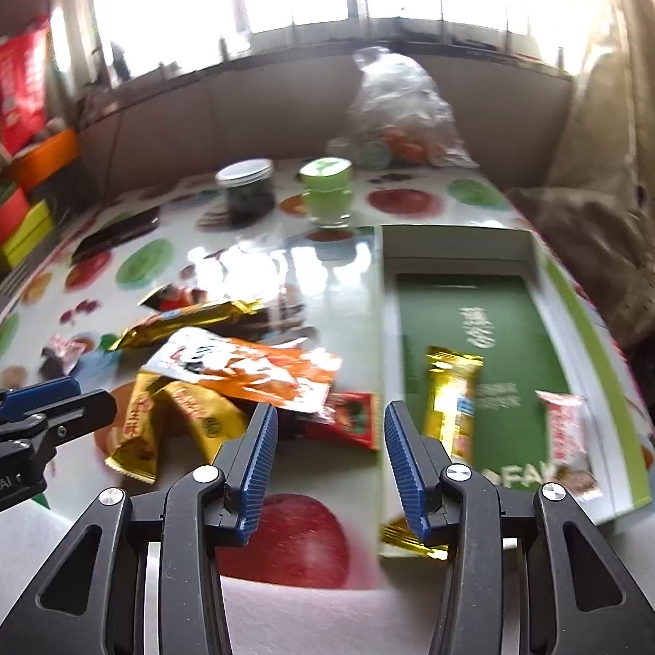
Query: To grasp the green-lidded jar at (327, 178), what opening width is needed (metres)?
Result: approximately 0.051 m
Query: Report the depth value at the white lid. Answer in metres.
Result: approximately 0.357 m
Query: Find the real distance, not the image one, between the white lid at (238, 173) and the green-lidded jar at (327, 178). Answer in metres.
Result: approximately 0.120 m
